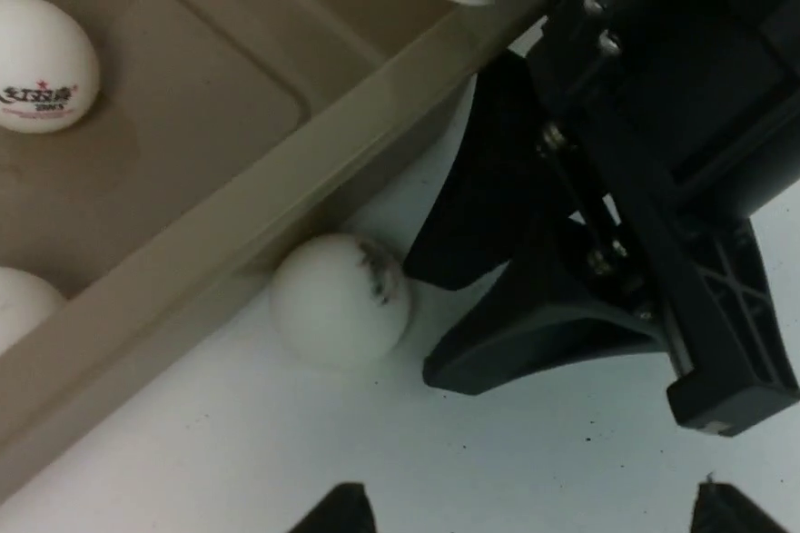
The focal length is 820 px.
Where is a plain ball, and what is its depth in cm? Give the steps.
Position in the image: (339, 291)
Endpoints: (272, 318), (407, 284)
Size in the image = sqrt((407 - 272)^2 + (318 - 284)^2) = 139 px
True size: about 4.3 cm
Distance = focal length * true size / size in the image = 820 * 4.3 / 139 = 25.4 cm
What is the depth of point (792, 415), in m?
0.295
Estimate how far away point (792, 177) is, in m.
0.180
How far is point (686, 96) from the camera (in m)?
0.171
